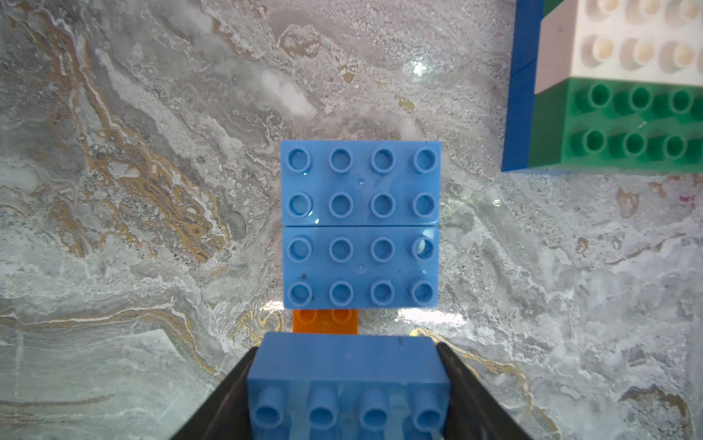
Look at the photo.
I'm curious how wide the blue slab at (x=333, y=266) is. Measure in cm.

3.0 centimeters, roughly.

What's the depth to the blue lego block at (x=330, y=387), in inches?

Close to 2.8 inches.

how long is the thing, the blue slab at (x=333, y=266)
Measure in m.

I'd guess 0.062 meters.

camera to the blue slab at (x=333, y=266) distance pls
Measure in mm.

It's 96 millimeters away.

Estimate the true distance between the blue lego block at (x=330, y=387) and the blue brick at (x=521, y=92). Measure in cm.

~15.0 centimeters

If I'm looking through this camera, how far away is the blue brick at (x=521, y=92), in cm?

Somewhere near 12.5 centimeters.

